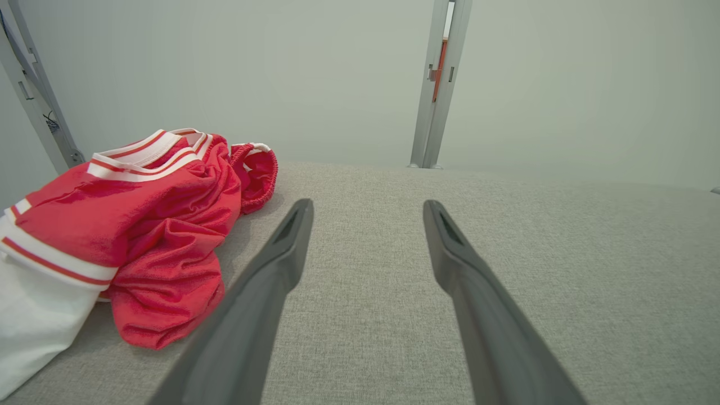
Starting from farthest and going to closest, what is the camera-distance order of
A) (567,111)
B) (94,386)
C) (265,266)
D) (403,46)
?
(567,111) → (403,46) → (94,386) → (265,266)

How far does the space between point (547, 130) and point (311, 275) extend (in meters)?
0.77

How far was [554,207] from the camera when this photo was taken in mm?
368

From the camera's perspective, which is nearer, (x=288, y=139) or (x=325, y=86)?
(x=325, y=86)

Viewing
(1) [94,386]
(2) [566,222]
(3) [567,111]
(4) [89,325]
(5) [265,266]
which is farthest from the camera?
(3) [567,111]

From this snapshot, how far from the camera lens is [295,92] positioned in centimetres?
69.0

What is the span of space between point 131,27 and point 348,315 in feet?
2.67

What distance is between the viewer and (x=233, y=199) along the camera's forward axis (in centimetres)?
26.1

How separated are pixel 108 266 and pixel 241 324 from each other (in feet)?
0.59

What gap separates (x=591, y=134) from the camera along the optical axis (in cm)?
72.8

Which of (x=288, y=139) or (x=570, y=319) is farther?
(x=288, y=139)

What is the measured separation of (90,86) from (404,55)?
0.81m

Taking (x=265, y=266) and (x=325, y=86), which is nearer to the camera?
(x=265, y=266)

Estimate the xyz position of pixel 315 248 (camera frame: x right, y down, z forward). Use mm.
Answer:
(-44, 55, 278)

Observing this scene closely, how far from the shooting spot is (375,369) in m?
0.19

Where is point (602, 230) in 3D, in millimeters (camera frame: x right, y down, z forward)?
(298, 44, 327)

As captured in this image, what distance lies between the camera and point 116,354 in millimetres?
186

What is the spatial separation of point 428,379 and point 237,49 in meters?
0.74

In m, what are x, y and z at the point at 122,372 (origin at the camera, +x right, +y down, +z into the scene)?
(-0.161, 0.121, 0.177)

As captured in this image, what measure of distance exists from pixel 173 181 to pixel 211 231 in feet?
0.17

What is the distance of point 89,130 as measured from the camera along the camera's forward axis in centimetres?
73.9

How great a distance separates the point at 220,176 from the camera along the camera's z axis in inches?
10.40

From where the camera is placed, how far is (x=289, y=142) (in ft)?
2.48
